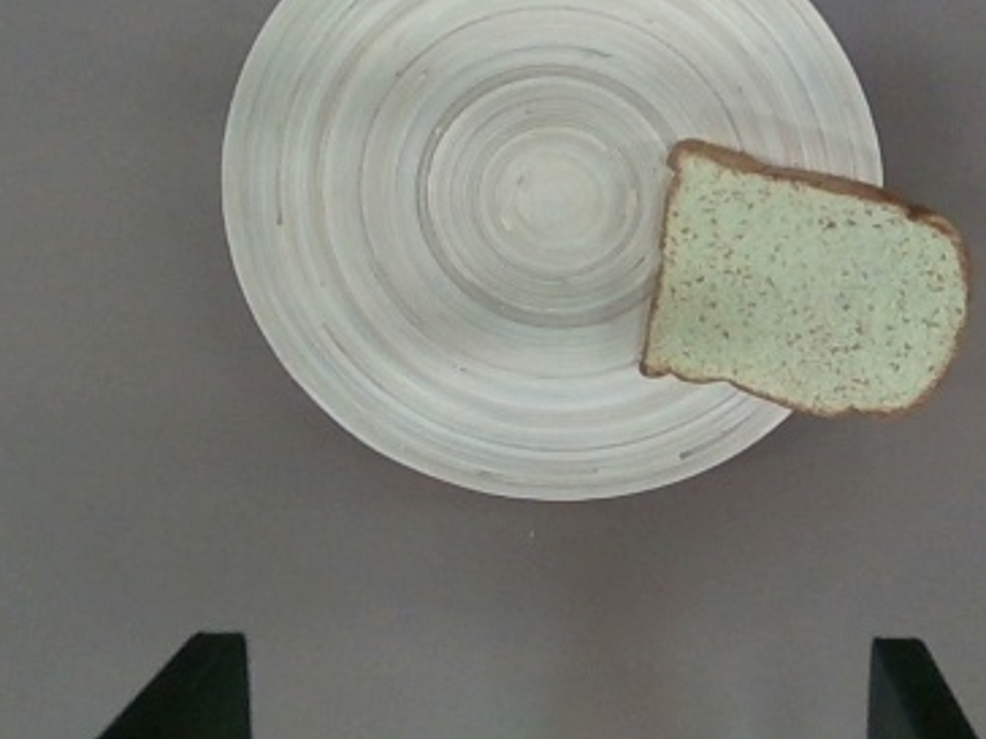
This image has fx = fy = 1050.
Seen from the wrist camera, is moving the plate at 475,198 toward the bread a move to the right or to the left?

Right

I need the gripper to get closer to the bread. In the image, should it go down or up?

Up

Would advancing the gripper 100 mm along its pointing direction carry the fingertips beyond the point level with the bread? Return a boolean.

False

